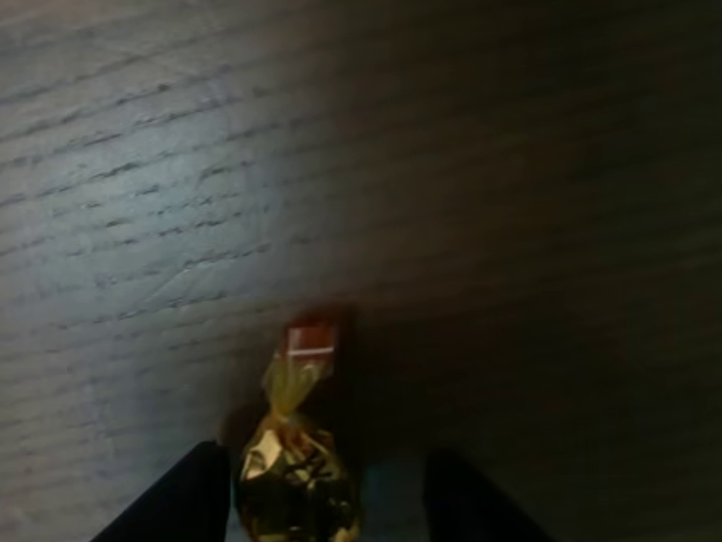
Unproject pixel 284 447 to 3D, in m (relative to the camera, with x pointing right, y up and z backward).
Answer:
(-0.012, -0.029, -0.088)

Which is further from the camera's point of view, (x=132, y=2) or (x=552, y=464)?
(x=552, y=464)

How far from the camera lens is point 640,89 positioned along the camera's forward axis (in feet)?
0.295

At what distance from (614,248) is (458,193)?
2.9cm

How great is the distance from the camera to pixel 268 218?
91 millimetres

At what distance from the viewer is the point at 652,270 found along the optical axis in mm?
97

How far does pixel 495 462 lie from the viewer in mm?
104

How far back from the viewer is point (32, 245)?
90mm

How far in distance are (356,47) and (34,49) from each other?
0.050m

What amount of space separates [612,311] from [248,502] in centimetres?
7.0

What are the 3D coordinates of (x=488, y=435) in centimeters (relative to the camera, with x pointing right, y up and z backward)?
(2.4, -3.1, -10.2)

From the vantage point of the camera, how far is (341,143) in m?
0.089

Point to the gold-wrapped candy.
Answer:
(299, 482)

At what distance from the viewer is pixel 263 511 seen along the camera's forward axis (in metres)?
0.068

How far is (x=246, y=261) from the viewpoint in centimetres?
9.2

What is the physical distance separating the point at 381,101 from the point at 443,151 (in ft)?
0.042
